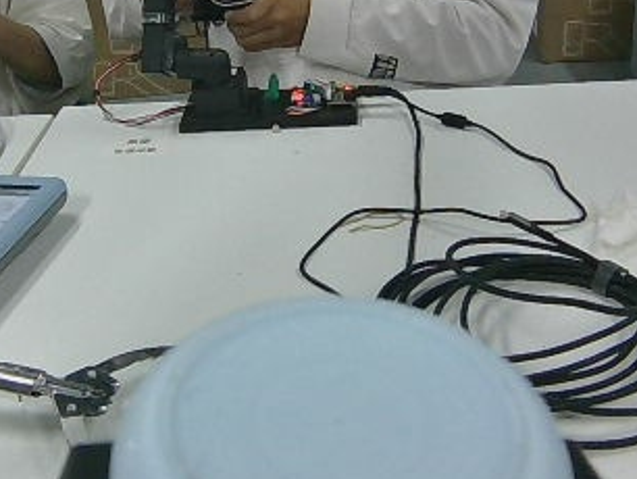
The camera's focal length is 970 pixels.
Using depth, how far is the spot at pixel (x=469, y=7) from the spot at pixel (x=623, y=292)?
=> 616 millimetres
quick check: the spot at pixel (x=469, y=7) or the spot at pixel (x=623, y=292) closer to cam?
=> The spot at pixel (x=623, y=292)
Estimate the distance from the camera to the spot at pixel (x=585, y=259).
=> 779 millimetres
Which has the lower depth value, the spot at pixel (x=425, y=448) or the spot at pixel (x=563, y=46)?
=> The spot at pixel (x=425, y=448)
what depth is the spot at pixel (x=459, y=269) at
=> 781 millimetres
